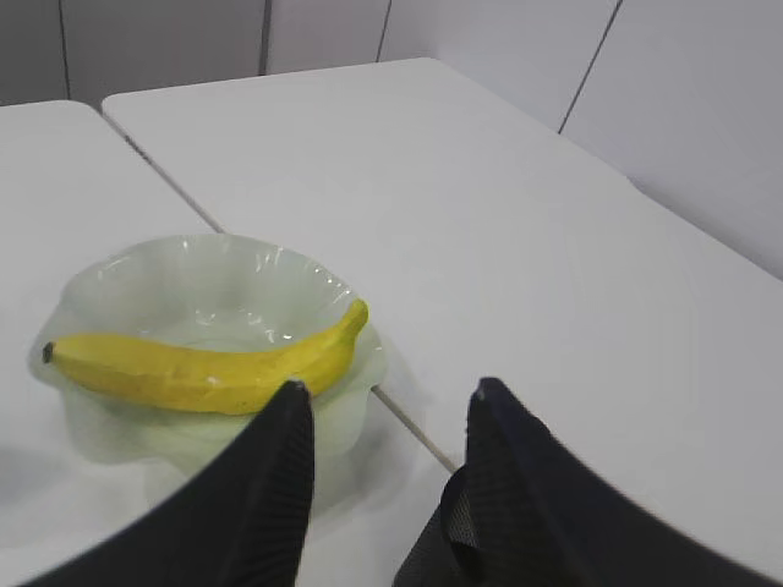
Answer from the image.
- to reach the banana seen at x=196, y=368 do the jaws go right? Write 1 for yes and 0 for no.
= 0
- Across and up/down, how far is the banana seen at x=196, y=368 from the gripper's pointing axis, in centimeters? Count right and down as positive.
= [-12, 15]
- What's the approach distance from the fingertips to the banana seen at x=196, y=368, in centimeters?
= 24
